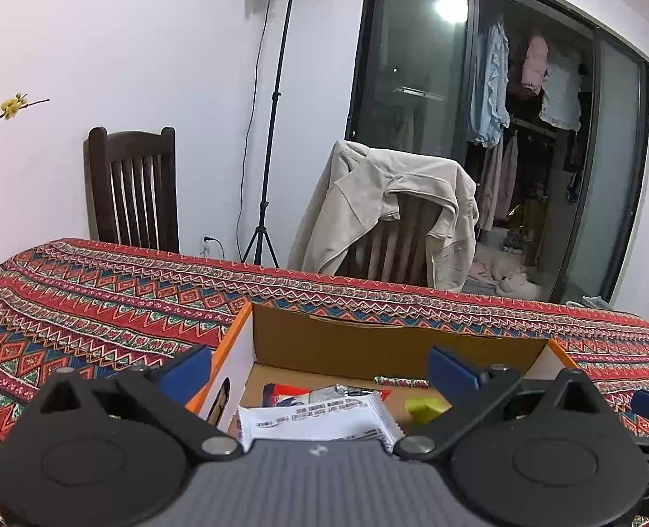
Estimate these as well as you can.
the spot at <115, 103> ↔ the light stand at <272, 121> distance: 99.4cm
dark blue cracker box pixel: no dark blue cracker box visible
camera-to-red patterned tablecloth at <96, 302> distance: 37.8cm
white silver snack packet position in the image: <317, 422>
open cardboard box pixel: <394, 347>
